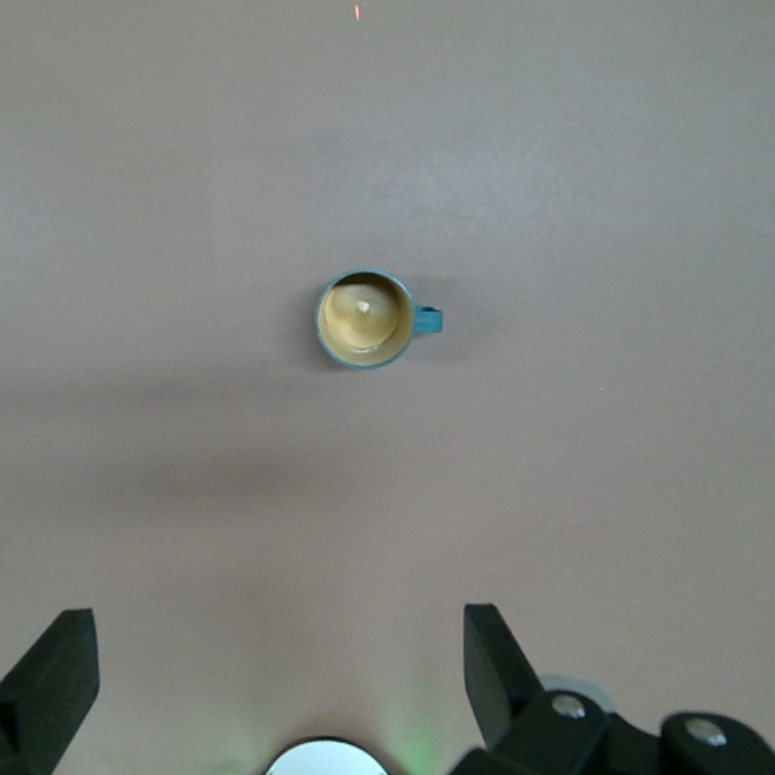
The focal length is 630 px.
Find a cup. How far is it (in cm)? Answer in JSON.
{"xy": [370, 318], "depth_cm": 59.1}
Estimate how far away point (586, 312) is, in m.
0.58
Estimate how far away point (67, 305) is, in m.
0.61
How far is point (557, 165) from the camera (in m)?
0.56
